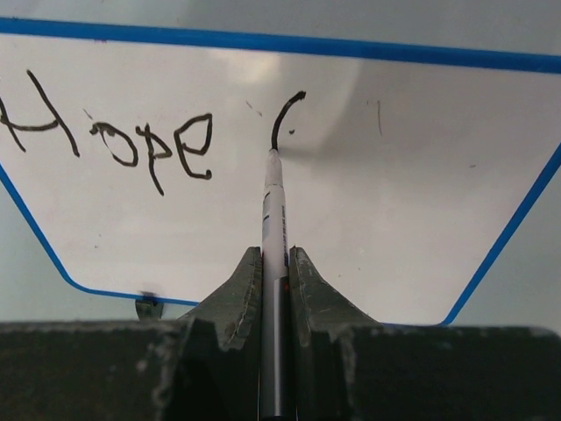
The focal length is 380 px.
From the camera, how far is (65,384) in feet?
0.100

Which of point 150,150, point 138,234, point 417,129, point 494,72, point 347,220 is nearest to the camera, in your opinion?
point 494,72

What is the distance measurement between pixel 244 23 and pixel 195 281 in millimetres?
233

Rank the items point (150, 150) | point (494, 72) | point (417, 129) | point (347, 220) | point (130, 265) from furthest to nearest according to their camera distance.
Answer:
point (130, 265), point (347, 220), point (150, 150), point (417, 129), point (494, 72)

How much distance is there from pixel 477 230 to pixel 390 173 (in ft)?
0.215

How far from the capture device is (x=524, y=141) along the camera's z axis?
16.9 cm

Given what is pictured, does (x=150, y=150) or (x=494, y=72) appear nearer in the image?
(x=494, y=72)

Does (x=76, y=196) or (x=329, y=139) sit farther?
(x=76, y=196)

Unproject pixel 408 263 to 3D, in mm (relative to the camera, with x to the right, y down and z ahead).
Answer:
(81, 33, 237)

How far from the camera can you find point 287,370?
0.088 meters

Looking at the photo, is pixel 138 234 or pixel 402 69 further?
pixel 138 234

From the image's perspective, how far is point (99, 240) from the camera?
256 mm

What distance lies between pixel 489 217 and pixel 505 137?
5.2 centimetres

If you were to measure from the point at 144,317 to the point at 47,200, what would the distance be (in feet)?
0.398

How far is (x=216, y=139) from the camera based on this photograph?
187 millimetres

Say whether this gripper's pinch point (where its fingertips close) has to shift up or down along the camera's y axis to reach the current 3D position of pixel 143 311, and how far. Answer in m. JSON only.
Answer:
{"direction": "down", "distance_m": 0.063}

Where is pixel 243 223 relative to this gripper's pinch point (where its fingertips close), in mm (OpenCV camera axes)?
(-22, -10, 79)

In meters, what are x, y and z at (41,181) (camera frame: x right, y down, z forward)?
(-0.141, -0.017, 0.221)

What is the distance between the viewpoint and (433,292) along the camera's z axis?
0.254 metres

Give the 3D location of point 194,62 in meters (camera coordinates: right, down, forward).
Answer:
(-0.037, -0.063, 0.160)

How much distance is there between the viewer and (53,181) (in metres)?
0.221

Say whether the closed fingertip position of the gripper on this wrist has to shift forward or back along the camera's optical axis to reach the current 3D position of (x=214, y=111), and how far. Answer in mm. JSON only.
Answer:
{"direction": "forward", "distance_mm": 27}

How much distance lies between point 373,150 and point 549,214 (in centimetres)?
22.1

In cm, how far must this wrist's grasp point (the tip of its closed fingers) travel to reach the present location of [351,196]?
7.1

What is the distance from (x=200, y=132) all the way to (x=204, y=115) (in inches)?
0.42

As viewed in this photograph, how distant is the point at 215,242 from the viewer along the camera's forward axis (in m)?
0.244

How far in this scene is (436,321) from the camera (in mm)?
279
